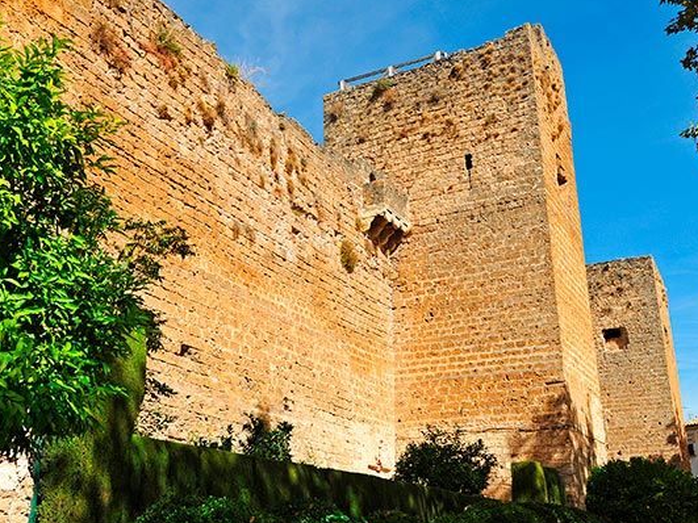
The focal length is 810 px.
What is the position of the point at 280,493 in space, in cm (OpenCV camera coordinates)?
(-80, 271, 944)

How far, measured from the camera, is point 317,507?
791 cm

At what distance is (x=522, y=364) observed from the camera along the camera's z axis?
1854cm

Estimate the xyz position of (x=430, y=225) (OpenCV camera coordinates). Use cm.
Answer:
(204, -91, 2038)

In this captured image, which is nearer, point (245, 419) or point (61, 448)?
point (61, 448)

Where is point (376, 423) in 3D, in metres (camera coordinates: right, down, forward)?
(0.62, 3.71, 18.56)

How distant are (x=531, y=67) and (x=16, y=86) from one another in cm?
1681

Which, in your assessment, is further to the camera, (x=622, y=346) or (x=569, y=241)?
(x=622, y=346)

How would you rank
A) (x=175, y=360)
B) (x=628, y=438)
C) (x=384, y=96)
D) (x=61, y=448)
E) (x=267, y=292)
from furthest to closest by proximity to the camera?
1. (x=628, y=438)
2. (x=384, y=96)
3. (x=267, y=292)
4. (x=175, y=360)
5. (x=61, y=448)

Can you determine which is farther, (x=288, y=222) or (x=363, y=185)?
(x=363, y=185)

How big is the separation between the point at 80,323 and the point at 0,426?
0.70m

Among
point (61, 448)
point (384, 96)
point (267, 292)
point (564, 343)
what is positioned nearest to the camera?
point (61, 448)

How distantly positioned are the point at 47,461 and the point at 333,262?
11.6m

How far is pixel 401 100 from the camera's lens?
70.4 feet

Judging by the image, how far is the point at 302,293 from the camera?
53.5 feet

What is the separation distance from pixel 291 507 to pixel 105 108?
639cm

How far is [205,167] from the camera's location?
13565 millimetres

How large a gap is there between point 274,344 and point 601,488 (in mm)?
7853

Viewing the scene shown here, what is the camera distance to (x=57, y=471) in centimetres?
655

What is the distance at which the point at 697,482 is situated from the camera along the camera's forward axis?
1752 cm

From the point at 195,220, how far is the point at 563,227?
10508 mm

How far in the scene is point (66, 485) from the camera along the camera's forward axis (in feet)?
21.5

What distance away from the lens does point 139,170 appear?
11.9 metres
